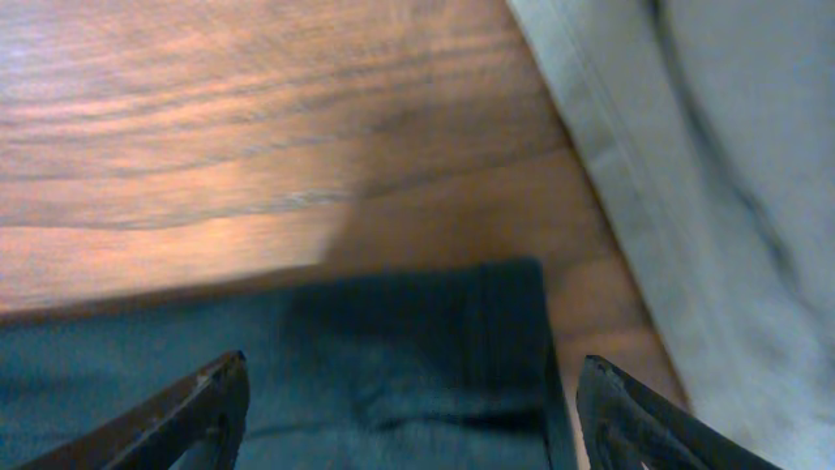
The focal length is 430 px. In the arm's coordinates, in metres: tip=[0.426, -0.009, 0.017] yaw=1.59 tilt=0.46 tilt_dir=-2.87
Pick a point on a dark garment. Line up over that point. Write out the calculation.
Dark garment: at (405, 379)
Spot straight below the gripper: (422, 362)
Gap right in the image ≈ -0.005 m
Gap up in the image ≈ -0.005 m
Image right, in the arm's axes = (cos(yaw), sin(yaw)) = (cos(1.59), sin(1.59)) = (-0.019, 1.000)
Image up, in the arm's axes = (-sin(yaw), cos(yaw)) = (-1.000, -0.019)
Move = gap right * image right + gap up * image up = -0.005 * (-0.019, 1.000) + (-0.005) * (-1.000, -0.019) = (0.005, -0.005) m
New position = tip + move = (0.426, -0.009) + (0.005, -0.005) = (0.431, -0.014) m
Length of the move = sqrt(0.005^2 + (-0.005)^2) = 0.007 m
Already lined up (within 0.02 m)? 0.007 < 0.02, so yes
